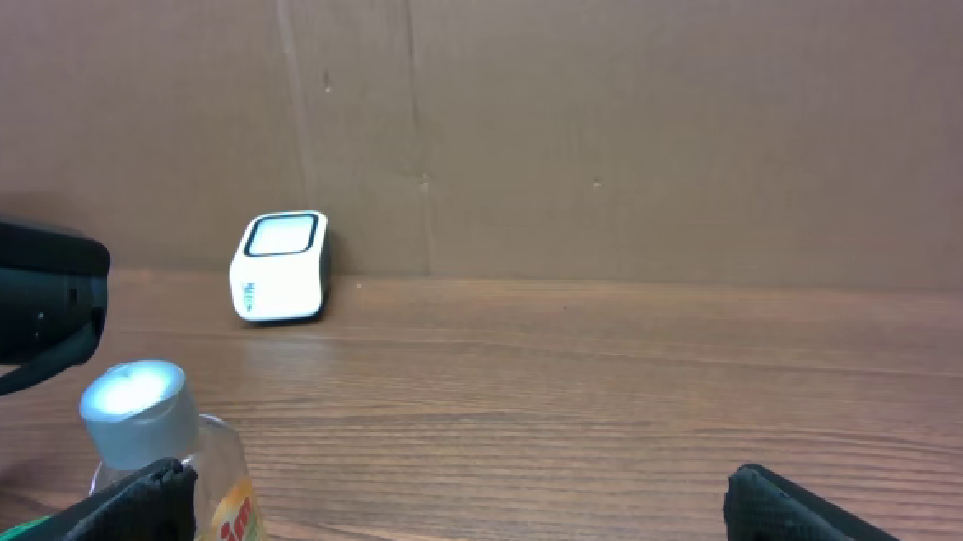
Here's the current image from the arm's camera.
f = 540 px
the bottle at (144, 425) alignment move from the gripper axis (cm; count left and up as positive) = +10.4, -3.7
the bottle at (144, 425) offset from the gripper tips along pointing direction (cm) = 6.3
